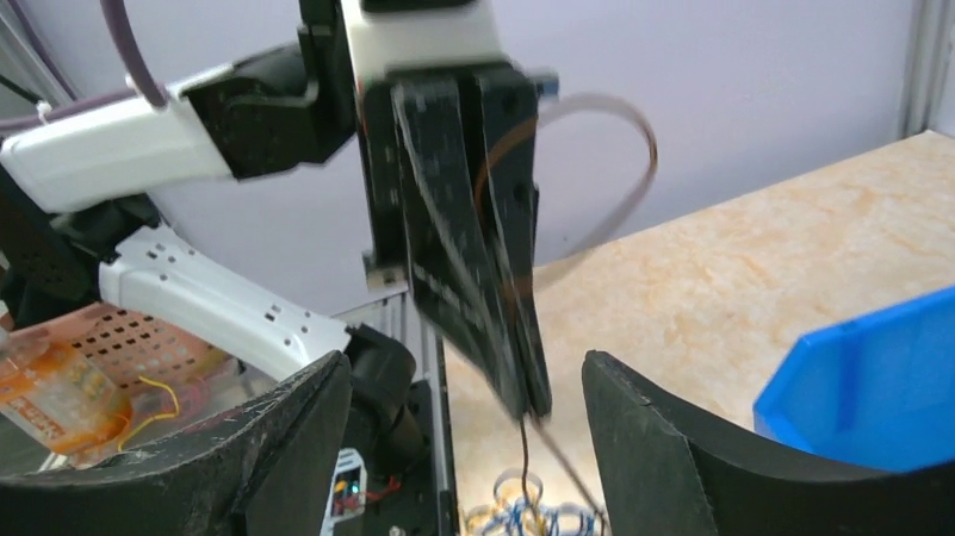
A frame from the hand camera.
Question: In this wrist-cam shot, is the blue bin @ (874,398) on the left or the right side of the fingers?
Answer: right

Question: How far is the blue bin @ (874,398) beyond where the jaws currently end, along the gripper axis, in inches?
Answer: 4 inches

